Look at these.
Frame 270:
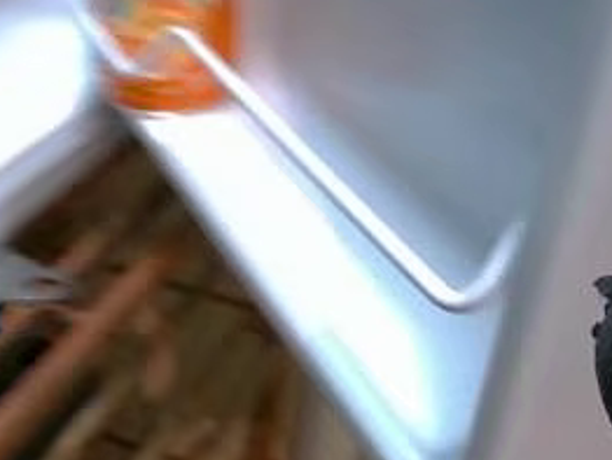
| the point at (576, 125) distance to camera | 174 millimetres |
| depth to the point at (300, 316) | 276 millimetres |
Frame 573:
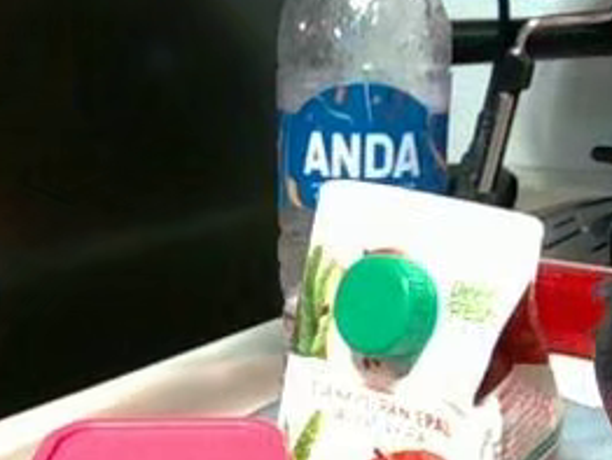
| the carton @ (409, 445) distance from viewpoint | 261 millimetres |
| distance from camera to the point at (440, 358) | 257 millimetres |
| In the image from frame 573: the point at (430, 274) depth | 263 millimetres |
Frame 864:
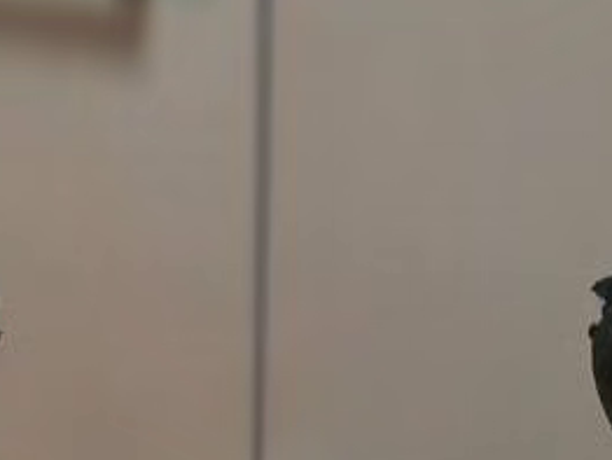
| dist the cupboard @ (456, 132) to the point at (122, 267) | 185 millimetres |
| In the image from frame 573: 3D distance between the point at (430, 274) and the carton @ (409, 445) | 47 millimetres |
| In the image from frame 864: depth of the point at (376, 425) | 464 millimetres |
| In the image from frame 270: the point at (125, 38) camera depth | 359 millimetres |
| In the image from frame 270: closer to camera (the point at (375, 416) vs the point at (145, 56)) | the point at (375, 416) |
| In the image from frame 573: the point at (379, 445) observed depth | 268 millimetres |
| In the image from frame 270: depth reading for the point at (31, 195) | 403 millimetres |
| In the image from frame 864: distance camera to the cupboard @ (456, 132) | 363 millimetres |
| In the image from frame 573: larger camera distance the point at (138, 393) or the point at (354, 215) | the point at (138, 393) |
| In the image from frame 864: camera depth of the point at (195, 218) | 429 millimetres |
